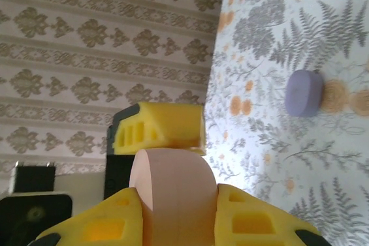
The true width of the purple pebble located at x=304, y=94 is forty-three millimetres.
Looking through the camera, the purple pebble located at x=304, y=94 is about three hundred five millimetres away.
